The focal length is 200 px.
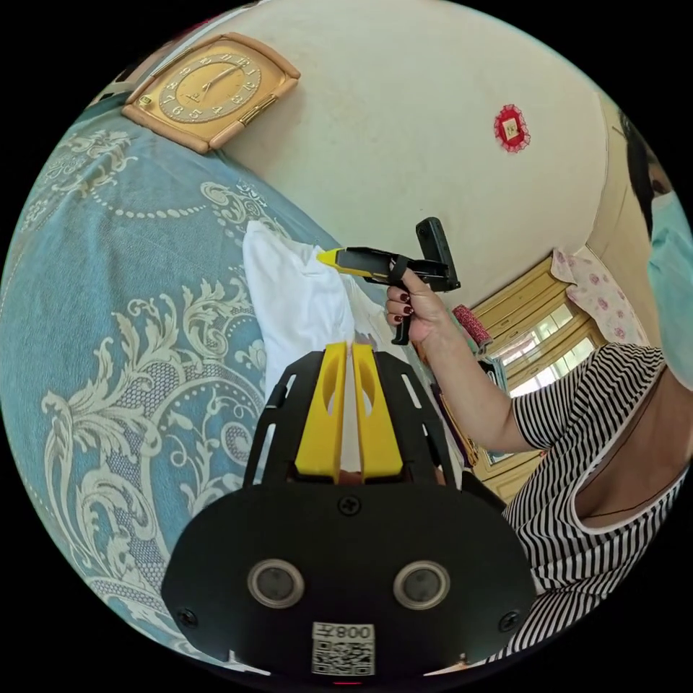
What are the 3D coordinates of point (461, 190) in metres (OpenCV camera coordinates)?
(0.685, -0.991, 0.885)

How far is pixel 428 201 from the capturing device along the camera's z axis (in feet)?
3.083

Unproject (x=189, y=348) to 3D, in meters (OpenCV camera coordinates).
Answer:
(-0.175, -0.005, 0.181)

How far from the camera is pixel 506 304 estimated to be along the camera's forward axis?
1.949 metres

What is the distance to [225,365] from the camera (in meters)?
0.212

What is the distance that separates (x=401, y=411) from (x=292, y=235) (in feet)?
2.159

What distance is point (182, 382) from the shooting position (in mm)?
159

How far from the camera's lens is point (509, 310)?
1916 mm

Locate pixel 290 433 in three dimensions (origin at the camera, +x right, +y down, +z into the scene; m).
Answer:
(-0.022, 0.030, 0.071)

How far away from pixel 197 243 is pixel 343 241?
0.955 metres

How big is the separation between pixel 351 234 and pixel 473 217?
918mm

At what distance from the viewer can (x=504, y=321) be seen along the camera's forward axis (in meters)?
1.931

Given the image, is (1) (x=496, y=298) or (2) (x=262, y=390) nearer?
(2) (x=262, y=390)

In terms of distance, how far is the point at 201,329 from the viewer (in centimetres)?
20.3

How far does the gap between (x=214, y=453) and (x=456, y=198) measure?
1536 mm

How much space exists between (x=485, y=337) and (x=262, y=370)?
182.5cm

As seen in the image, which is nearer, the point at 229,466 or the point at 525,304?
the point at 229,466

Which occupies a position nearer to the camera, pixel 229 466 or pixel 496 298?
pixel 229 466

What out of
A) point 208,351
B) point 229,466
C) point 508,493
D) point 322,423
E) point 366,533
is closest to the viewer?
point 366,533

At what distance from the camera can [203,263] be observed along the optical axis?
0.246 meters

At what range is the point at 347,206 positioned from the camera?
0.877 m

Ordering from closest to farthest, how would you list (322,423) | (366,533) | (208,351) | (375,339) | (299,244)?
(366,533), (322,423), (208,351), (299,244), (375,339)
